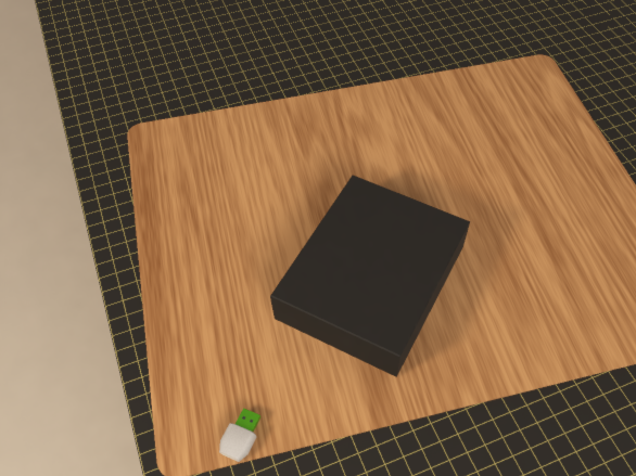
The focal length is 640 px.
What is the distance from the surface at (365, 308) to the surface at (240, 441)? around 11cm
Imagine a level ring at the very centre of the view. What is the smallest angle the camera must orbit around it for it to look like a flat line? around 55 deg
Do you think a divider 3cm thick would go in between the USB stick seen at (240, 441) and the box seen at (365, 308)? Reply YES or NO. YES
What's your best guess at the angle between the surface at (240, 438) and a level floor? around 0 deg
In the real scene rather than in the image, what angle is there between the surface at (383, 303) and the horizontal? around 0 deg
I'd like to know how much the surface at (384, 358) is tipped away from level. around 90 deg
